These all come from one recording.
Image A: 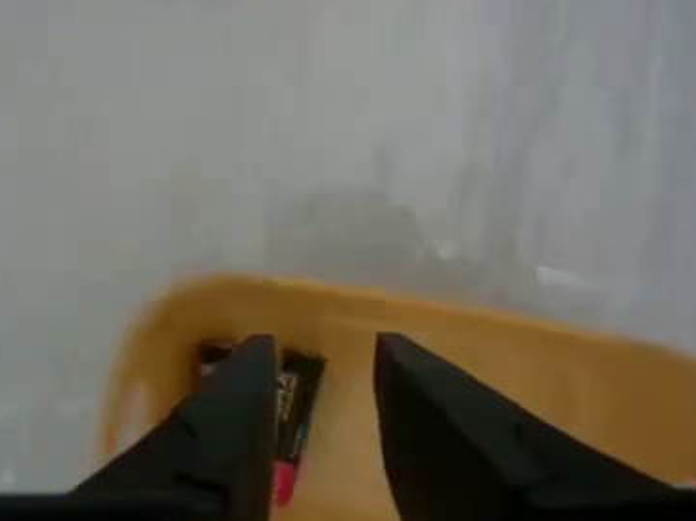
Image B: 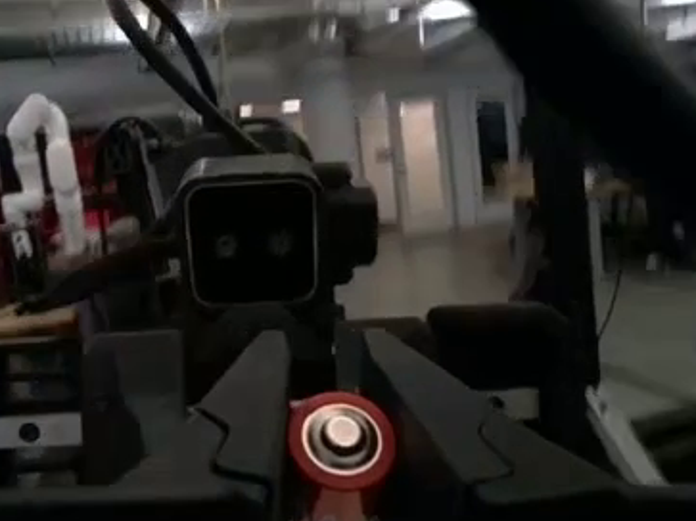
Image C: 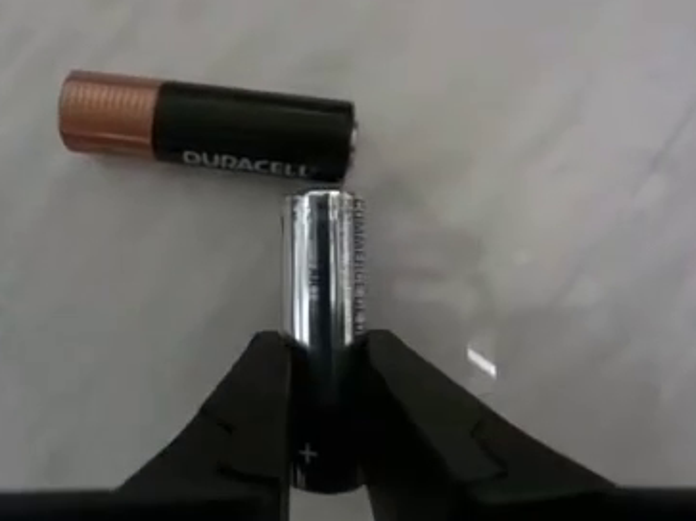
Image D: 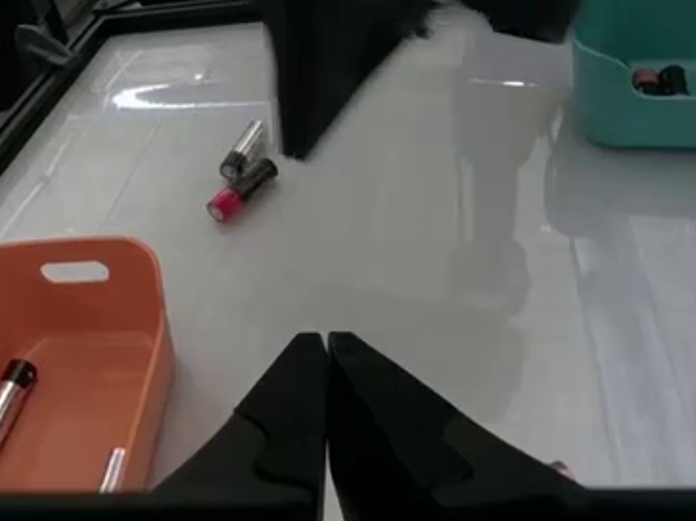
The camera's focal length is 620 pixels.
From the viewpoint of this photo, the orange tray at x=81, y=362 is 29.0 cm away.
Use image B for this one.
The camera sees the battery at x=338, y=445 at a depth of 8.3 cm.
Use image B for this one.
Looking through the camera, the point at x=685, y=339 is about 341.6 cm away.
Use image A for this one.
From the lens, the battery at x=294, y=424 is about 20.8 cm away.
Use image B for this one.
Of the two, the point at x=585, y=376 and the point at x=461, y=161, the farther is the point at x=461, y=161.
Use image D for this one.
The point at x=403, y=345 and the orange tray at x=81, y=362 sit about 15.5 cm from each other.
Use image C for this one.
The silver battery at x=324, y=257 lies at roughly 9.8 cm from the camera.
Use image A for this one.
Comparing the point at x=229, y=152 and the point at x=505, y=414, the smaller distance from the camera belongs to the point at x=505, y=414.
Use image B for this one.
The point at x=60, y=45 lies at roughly 405.6 cm from the camera.
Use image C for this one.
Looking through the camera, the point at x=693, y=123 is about 12.0 cm away.
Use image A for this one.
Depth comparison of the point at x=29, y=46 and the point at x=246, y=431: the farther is the point at x=29, y=46.
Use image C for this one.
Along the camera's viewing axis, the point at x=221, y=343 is 11.5 cm out.
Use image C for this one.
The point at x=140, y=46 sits 11.3 cm from the camera.
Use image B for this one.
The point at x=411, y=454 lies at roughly 7.7 cm from the camera.
